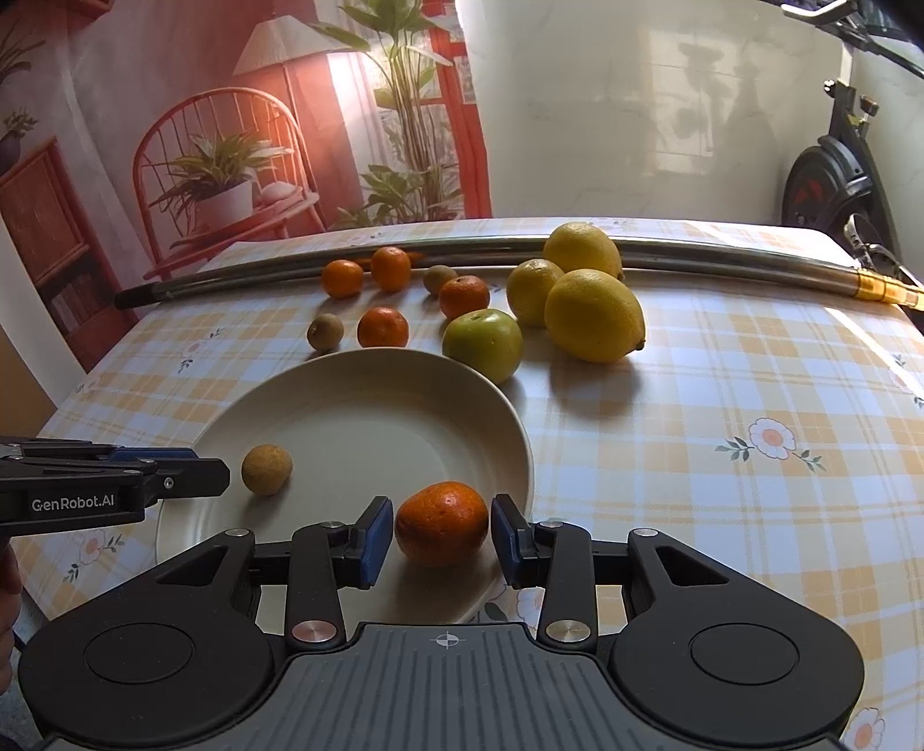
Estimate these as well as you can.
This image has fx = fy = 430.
Imagine showing someone this image flipped left-to-right; which object would they see farther right, the orange at x=440, y=525 or the large lemon at x=595, y=316?
Answer:
The orange
Is it a mistake to think the orange at x=440, y=525 is smaller in real life than the large lemon at x=595, y=316?
Answer:
No
Should a claim that the large lemon at x=595, y=316 takes up less space than the orange at x=440, y=525 be corrected?
Answer:
Yes
If I poke the right side of the large lemon at x=595, y=316, as seen in the image, does it move closer to the orange at x=440, y=525?
Answer:
Yes
Moving straight from the camera at a steady speed, which of the orange at x=440, y=525 or the green apple would be reached later?
Answer:
The green apple
If a horizontal line sweeps up the photo from its bottom edge, which would it touch first, the orange at x=440, y=525 or the green apple?
Answer:
The orange
